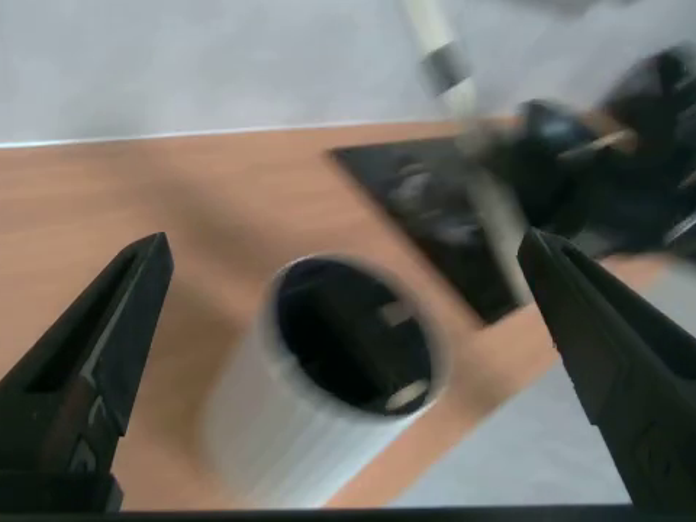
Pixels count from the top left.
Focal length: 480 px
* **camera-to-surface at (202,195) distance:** 66.4 centimeters
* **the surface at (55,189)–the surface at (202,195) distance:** 18.7 centimeters
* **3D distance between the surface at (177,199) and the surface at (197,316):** 19.5 centimeters
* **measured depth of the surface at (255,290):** 59.1 centimeters
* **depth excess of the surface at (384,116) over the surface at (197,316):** 53.2 centimeters
